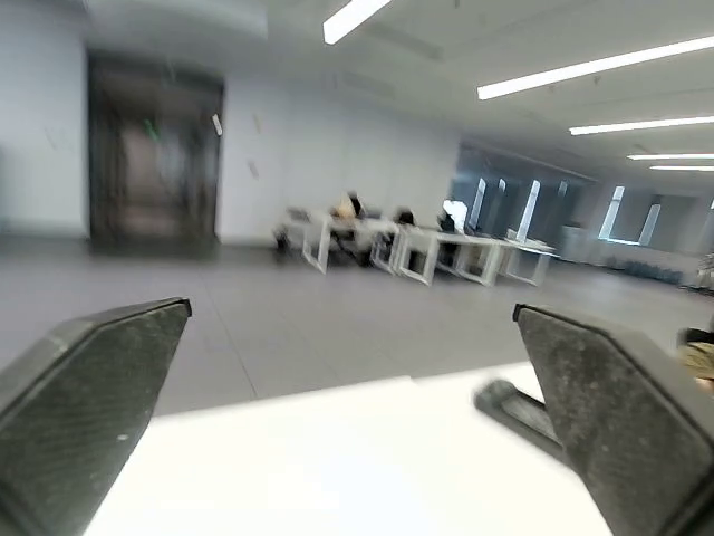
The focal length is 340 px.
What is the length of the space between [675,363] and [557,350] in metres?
0.022

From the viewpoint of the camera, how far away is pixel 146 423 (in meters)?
0.081

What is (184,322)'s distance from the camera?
9.6 cm

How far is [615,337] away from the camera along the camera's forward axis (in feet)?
0.207

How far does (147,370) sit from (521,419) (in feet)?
1.653

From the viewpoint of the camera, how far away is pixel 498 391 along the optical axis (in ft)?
1.693

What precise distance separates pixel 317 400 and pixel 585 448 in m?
0.416

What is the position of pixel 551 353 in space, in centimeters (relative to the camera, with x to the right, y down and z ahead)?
(4.6, 1.5, 7.9)

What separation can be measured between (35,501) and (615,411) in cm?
9.4

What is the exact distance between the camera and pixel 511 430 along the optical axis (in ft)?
1.530

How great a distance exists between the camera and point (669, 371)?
2.17 inches

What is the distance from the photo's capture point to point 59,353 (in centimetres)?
5.6

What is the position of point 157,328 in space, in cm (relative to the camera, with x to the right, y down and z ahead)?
(-4.9, 1.0, 8.3)

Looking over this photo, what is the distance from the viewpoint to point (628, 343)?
0.202 ft

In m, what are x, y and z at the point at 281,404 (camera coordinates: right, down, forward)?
(-0.096, 0.151, 0.436)

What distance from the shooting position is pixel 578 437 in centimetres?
6.9

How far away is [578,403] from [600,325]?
17mm

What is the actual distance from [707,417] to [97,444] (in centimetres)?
9.9
